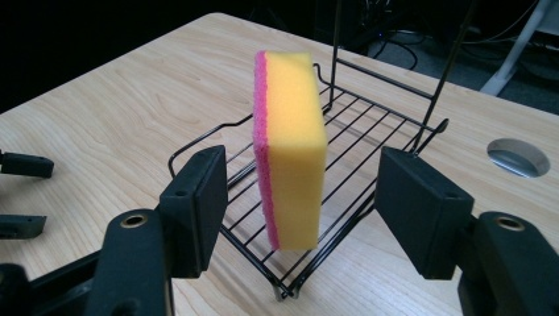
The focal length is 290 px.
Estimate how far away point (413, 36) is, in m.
1.756
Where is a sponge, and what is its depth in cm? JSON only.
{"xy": [290, 140], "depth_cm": 11.1}
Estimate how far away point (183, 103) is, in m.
0.377
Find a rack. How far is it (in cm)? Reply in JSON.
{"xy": [367, 127], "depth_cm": 31.5}
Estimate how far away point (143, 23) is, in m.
0.828
